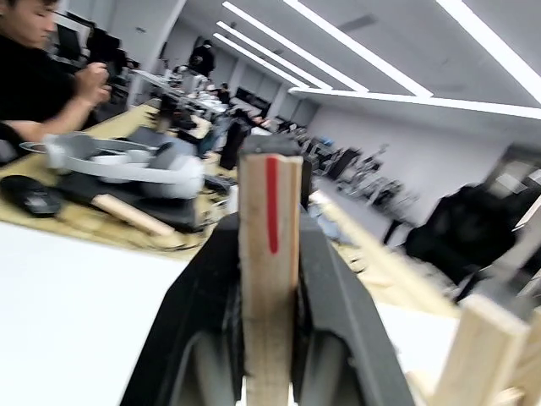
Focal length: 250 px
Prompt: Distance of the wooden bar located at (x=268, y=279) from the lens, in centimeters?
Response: 5.9 centimeters

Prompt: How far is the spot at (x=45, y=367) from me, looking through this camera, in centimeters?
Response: 23.6 centimeters

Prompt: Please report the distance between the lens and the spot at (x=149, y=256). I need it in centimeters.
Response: 42.3 centimeters

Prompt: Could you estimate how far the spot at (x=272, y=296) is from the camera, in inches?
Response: 2.4 inches

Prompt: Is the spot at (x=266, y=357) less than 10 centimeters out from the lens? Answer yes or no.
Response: yes

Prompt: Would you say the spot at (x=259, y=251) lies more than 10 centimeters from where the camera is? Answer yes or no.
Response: no

